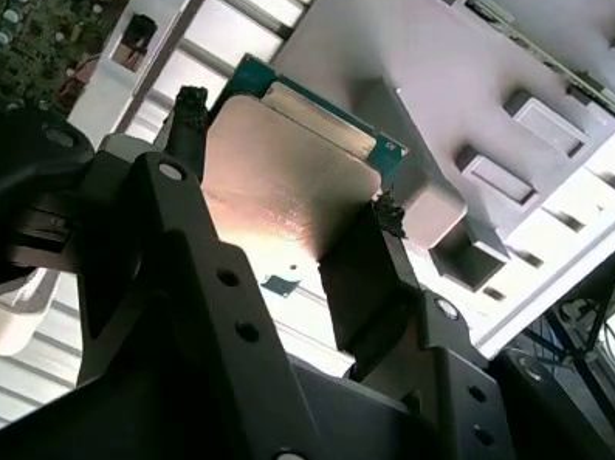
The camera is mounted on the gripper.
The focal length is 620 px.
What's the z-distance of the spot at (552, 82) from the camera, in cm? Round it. 41 centimeters.
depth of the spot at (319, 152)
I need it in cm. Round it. 14 centimeters.
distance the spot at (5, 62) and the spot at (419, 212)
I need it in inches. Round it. 10 inches.
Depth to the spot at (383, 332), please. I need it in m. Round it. 0.13 meters.
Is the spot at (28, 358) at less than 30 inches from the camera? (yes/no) Yes.
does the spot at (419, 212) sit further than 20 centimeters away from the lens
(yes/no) Yes.
